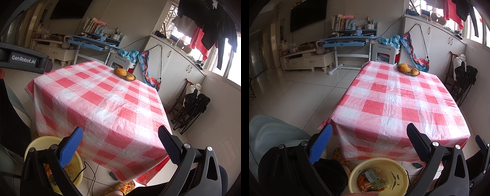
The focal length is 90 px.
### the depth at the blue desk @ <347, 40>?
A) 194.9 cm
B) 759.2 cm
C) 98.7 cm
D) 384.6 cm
C

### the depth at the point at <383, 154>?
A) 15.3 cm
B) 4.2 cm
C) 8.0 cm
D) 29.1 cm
D

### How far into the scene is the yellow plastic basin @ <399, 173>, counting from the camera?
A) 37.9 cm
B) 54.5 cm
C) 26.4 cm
C

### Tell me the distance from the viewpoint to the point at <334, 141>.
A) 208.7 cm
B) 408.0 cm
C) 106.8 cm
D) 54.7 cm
D

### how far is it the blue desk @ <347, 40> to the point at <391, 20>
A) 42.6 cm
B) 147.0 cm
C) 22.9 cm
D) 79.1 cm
D

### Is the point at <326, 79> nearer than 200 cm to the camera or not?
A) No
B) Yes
B

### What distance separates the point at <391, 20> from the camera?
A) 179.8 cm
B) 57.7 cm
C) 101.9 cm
C

